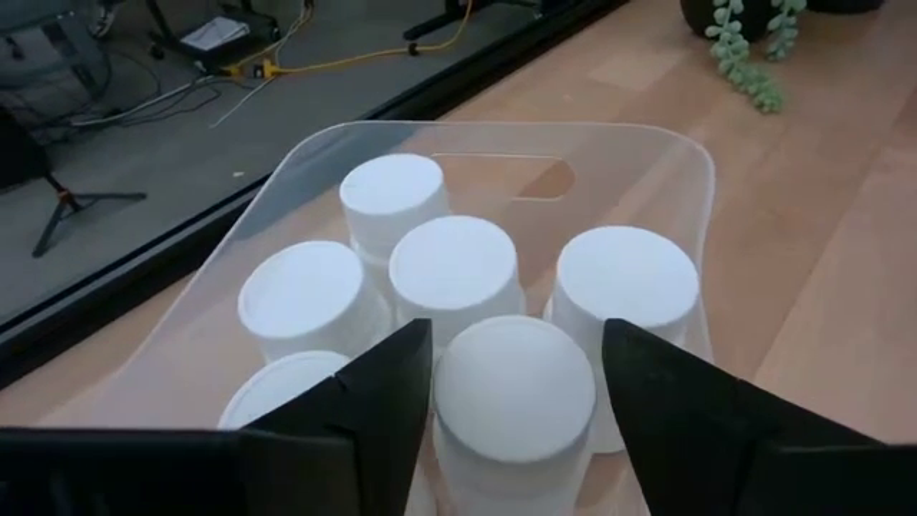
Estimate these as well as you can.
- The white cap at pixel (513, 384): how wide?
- Approximately 0.034 m
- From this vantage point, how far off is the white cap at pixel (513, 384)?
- Approximately 0.099 m
